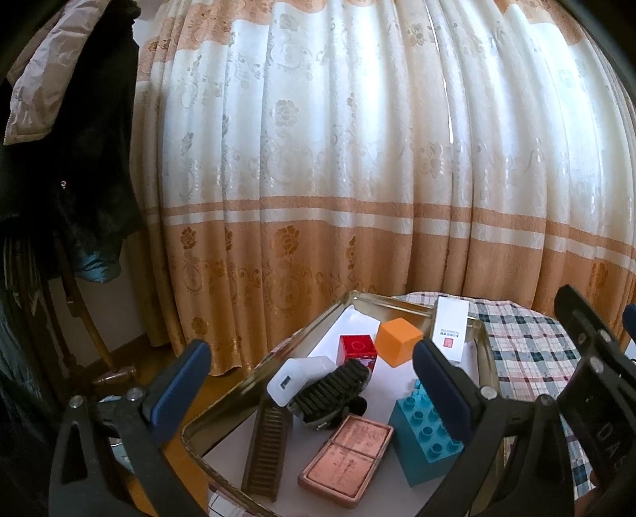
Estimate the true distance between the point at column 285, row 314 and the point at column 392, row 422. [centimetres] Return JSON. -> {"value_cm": 55.4}
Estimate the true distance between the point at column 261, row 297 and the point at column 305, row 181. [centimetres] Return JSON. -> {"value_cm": 37.6}
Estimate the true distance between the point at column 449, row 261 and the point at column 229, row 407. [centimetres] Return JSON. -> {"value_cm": 49.5}
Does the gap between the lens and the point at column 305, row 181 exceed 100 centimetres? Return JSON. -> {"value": false}
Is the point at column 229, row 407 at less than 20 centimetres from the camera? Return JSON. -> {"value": true}
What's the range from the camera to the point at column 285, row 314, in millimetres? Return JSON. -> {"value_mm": 693}
